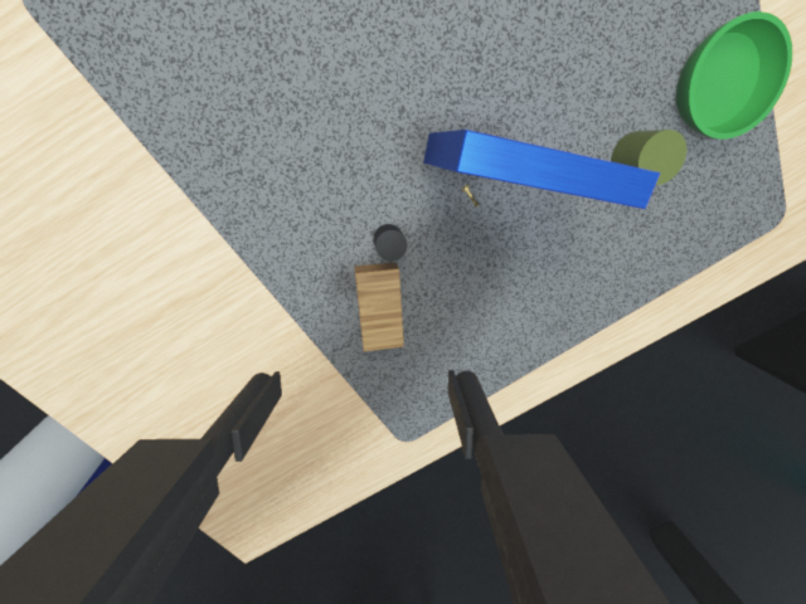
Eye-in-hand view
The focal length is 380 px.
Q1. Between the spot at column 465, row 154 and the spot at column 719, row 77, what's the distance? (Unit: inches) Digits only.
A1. 9.1

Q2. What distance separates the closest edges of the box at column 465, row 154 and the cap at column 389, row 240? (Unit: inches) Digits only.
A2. 1.9

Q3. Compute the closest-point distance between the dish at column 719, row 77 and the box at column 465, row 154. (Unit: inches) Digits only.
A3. 3.1

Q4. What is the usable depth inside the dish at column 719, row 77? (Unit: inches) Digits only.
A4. 0.6

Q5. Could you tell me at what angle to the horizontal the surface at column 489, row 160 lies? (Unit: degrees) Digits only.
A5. 0

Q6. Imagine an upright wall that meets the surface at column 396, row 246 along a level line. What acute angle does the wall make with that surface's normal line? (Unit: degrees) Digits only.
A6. 0

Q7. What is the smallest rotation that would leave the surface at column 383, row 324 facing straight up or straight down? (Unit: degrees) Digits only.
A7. 0

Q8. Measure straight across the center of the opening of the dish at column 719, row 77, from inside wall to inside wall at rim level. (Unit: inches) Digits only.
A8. 2.7

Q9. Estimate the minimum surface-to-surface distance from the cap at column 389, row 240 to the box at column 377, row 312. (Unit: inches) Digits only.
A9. 0.3

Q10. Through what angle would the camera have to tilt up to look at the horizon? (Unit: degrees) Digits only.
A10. 66

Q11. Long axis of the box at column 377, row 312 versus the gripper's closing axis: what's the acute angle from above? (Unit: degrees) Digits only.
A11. 87

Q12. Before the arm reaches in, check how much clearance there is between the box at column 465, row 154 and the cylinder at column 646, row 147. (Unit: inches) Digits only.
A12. 1.2

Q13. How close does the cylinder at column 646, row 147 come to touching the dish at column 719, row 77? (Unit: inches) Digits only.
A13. 0.7

